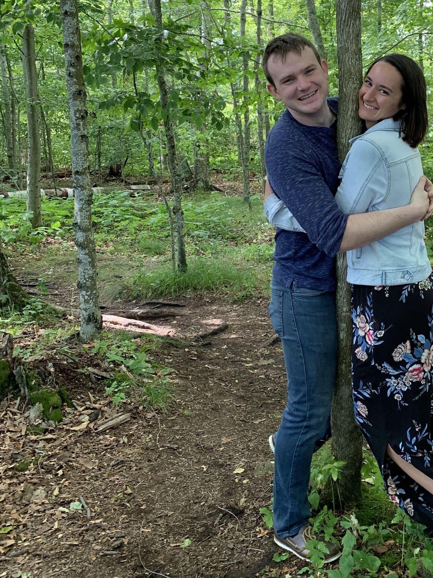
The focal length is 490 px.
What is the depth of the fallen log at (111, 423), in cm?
366.2
